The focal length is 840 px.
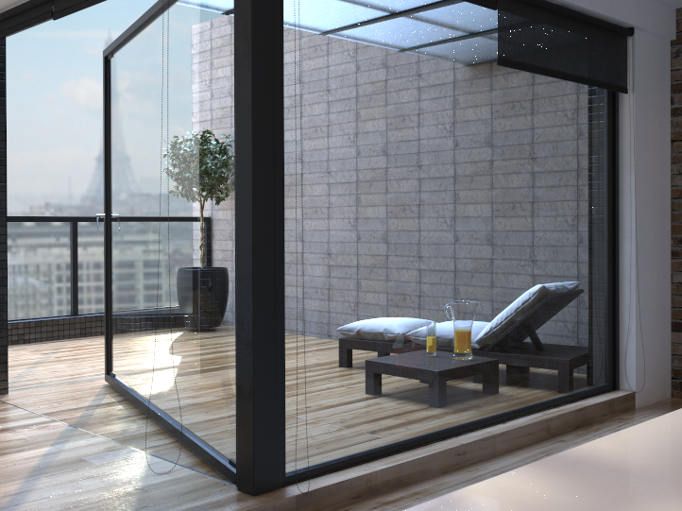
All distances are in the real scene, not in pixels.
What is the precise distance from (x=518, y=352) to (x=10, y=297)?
468 cm

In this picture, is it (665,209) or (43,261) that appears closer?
(665,209)

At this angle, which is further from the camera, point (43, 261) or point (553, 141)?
point (43, 261)

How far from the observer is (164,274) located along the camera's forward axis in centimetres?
406

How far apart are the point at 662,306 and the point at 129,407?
123 inches

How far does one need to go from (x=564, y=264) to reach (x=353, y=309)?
1.58m

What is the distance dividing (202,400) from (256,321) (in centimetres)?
76

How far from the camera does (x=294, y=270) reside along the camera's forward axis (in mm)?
3120

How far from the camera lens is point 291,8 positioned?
10.1 ft

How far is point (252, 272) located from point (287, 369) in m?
0.42

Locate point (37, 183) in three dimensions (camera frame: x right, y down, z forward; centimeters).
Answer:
(-1473, -349, 4091)

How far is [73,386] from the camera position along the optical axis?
519 cm

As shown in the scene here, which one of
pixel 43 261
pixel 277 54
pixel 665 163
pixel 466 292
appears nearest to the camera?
pixel 277 54

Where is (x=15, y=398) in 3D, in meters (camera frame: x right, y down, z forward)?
(-1.86, 0.81, 4.86)

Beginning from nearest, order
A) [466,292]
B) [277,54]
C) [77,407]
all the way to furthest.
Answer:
[277,54] → [466,292] → [77,407]

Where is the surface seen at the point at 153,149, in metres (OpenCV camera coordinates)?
(-0.94, -0.53, 4.21)

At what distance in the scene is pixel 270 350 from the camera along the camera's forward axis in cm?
300

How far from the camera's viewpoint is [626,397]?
15.3 ft

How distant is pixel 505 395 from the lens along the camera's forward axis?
408cm

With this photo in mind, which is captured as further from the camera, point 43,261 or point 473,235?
point 43,261

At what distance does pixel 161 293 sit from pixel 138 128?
965mm

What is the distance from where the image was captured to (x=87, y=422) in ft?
13.9

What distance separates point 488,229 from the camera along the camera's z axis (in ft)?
13.0
